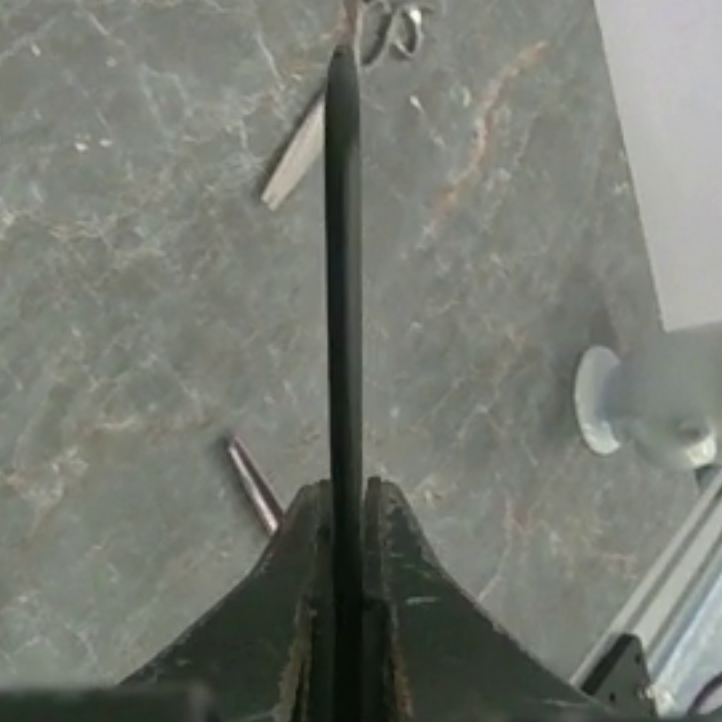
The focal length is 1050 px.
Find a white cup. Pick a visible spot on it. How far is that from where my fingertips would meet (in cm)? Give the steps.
Where the fingertips would meet: pixel (352, 510), depth: about 14.9 cm
White cup: pixel (688, 390), depth: about 55.7 cm
Ahead = object depth - fingertip depth = 55.7 - 14.9 = 40.8 cm
Right of the fingertips: about 17.5 cm
Down from the fingertips: about -1.3 cm
Straight-line distance = sqrt(ahead^2 + right^2 + down^2) = sqrt(40.8^2 + 17.5^2 + (-1.3)^2) = 44.4 cm
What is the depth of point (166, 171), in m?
0.373
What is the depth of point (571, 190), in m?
0.626
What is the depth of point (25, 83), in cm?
32.9
